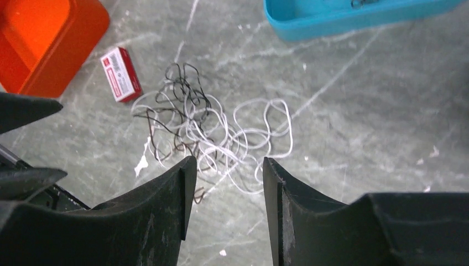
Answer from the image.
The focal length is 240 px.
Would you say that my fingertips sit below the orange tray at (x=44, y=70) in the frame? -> Yes.
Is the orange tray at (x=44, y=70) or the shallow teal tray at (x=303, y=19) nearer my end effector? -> The shallow teal tray.
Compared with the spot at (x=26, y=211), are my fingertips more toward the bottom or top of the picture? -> Top.
